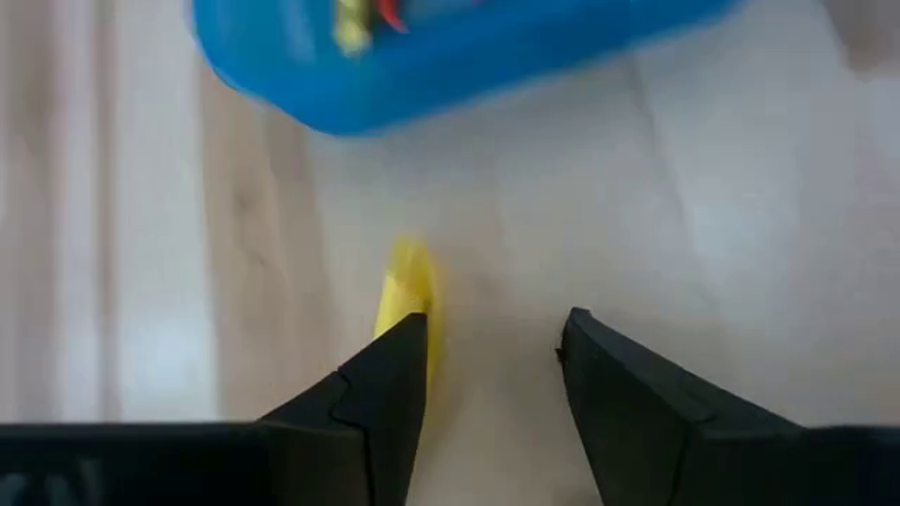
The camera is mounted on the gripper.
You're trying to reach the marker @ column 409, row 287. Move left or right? left
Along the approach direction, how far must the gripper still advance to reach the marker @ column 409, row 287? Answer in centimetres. 0.6
